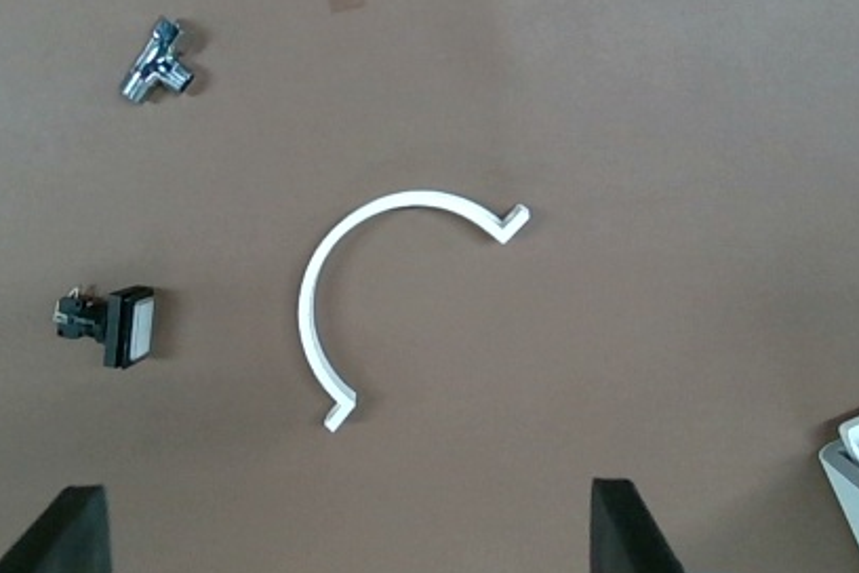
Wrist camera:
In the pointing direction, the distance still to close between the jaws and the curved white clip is 15 in.
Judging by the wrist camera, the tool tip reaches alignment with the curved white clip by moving up.
